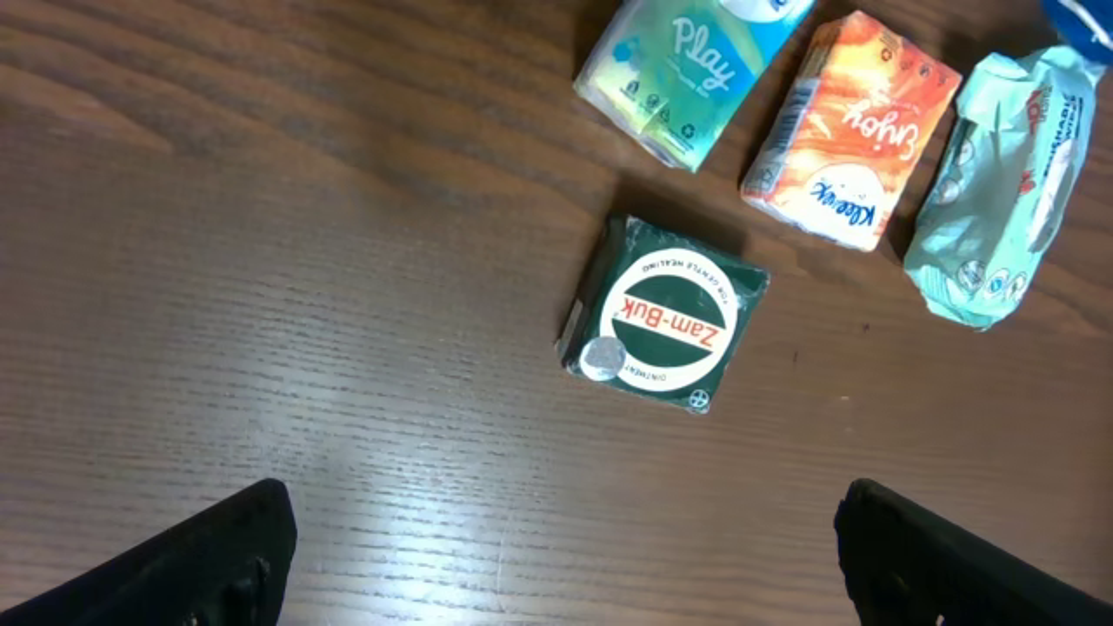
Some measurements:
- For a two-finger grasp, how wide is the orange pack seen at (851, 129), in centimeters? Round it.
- 5 cm
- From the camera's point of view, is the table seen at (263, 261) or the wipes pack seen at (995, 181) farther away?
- The wipes pack
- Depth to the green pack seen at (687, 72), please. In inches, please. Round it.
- 7 in
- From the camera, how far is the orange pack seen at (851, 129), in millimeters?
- 204 mm
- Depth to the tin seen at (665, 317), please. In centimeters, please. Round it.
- 21 cm
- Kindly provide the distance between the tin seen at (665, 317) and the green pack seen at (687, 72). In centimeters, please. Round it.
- 8 cm
